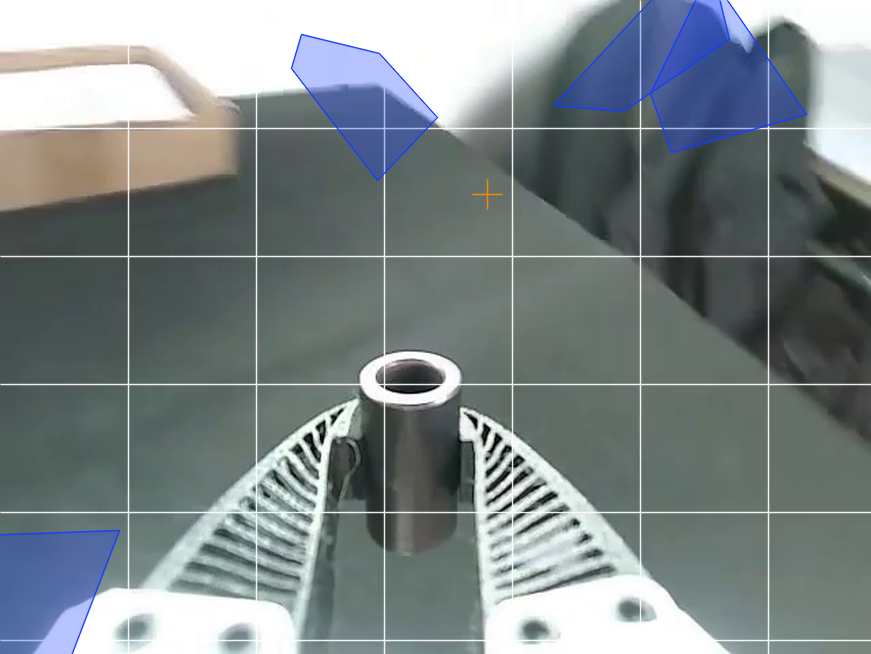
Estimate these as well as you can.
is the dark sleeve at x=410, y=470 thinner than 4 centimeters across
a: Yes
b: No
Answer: a: Yes
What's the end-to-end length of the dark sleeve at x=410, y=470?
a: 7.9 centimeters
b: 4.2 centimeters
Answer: b: 4.2 centimeters
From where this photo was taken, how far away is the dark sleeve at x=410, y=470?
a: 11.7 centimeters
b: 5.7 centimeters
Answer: a: 11.7 centimeters
